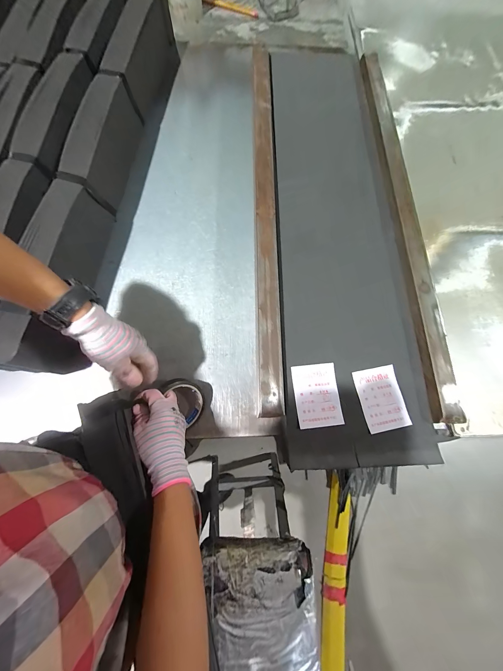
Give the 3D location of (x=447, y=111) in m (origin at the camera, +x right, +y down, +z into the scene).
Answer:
(0.556, -0.633, 0.675)

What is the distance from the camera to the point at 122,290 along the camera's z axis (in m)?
0.507

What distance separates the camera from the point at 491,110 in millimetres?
690

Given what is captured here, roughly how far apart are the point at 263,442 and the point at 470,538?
98.7 centimetres

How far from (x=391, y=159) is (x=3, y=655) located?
0.827m

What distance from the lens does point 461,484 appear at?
3.795 feet

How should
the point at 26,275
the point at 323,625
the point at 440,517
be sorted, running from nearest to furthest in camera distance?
the point at 26,275
the point at 323,625
the point at 440,517

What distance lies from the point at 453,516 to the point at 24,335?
173.5 centimetres

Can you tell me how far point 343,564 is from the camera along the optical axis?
1.029 metres

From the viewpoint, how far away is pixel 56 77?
0.513 metres

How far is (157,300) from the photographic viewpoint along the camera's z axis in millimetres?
502

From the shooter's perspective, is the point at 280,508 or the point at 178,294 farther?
the point at 280,508

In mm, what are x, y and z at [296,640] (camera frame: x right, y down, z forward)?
(69, 466, 364)

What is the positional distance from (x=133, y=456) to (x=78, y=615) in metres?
0.168

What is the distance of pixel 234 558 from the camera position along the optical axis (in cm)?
39.5

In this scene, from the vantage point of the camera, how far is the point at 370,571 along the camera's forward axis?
118.4 cm

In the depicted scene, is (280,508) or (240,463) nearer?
(280,508)

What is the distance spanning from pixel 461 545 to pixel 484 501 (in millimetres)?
222

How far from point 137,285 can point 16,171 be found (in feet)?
0.976

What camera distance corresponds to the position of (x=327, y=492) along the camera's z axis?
43.78 inches

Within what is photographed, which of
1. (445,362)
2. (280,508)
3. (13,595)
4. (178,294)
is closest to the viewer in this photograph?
(13,595)

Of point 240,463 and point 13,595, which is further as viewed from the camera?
point 240,463

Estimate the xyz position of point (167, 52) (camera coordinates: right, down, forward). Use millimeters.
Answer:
(-227, -765, 644)
